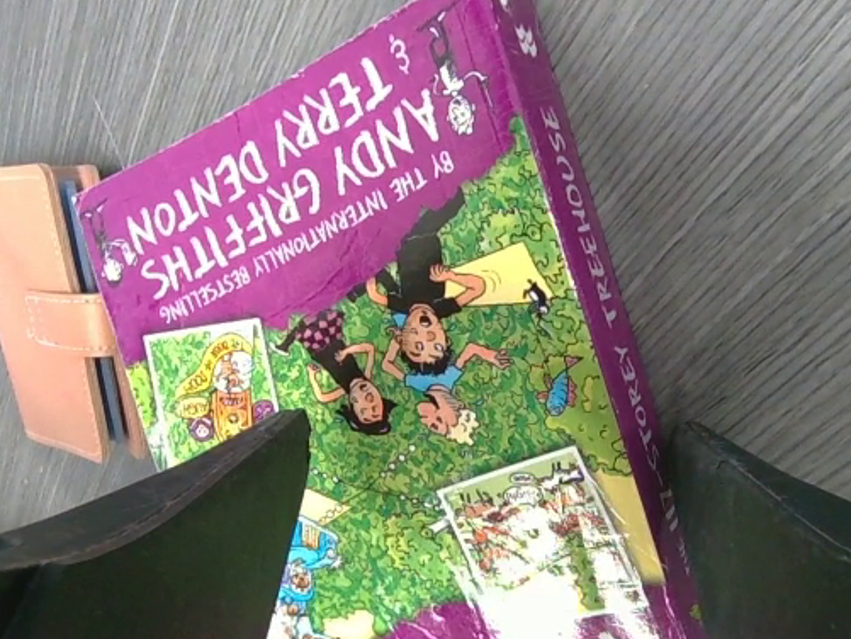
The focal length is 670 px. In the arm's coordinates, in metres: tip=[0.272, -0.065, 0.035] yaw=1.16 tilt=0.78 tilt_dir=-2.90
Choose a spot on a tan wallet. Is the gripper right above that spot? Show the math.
Tan wallet: at (46, 308)
Going straight down, the gripper lands at: (486, 429)
Offset right in the picture ~ -0.173 m
Offset up in the picture ~ 0.009 m
Picture right, in the arm's axes = (cos(yaw), sin(yaw)) = (cos(1.16), sin(1.16)) = (0.399, 0.917)
Picture up, in the arm's axes = (-sin(yaw), cos(yaw)) = (-0.917, 0.399)
Move = offset right * picture right + offset up * picture up = -0.173 * (0.399, 0.917) + 0.009 * (-0.917, 0.399) = (-0.077, -0.155) m
Target = tip + move = (0.272, -0.065) + (-0.077, -0.155) = (0.195, -0.220) m
Length of the move = sqrt((-0.077)**2 + (-0.155)**2) = 0.173 m
Lined up (within 0.02 m)? 0.173 >= 0.02, so no
